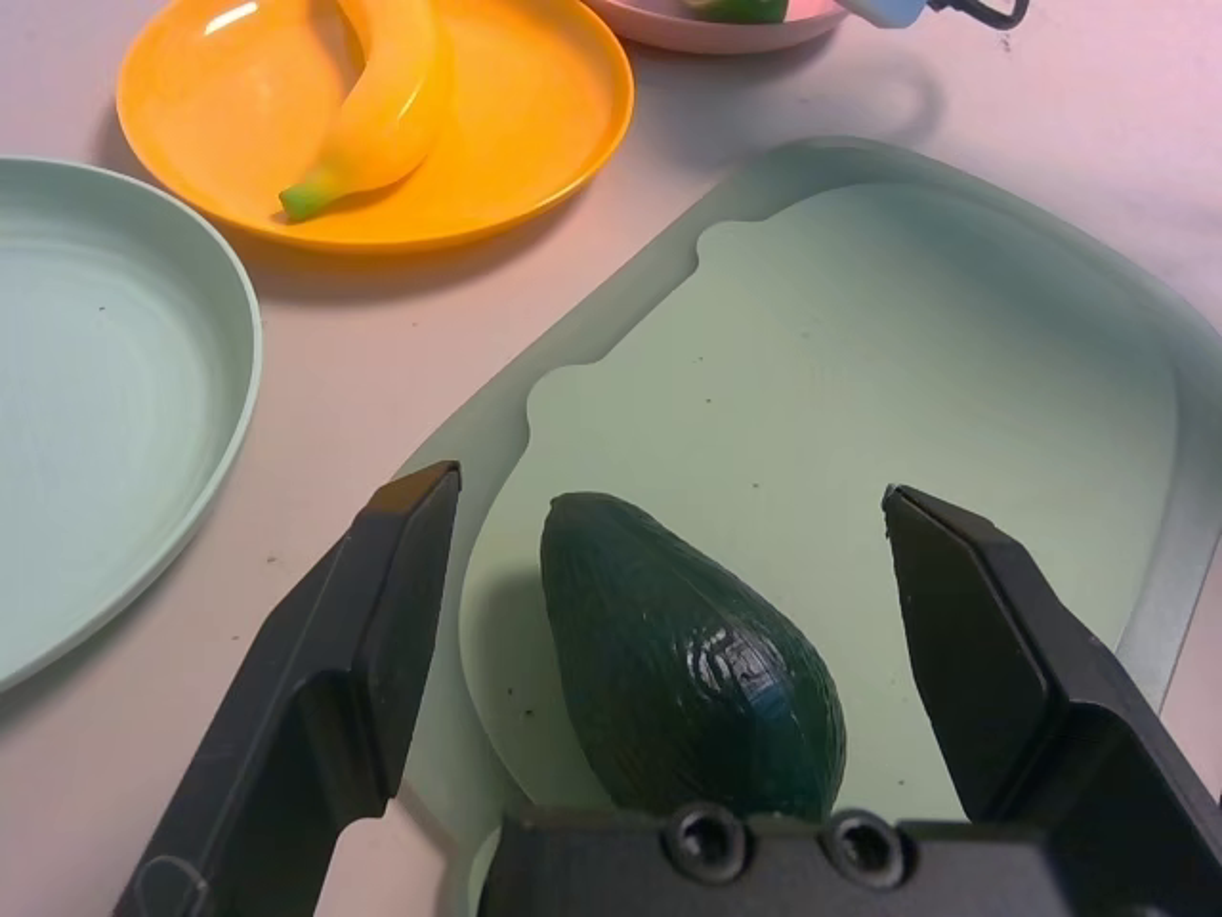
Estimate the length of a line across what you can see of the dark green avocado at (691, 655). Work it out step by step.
Actual span ≈ 5.8 cm
Opposite edges: (557, 649), (822, 662)
Span in the image = sqrt((822 - 557)^2 + (662 - 649)^2) = 265 px
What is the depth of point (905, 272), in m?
0.301
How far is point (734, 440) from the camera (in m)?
0.253
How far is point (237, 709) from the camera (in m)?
0.074
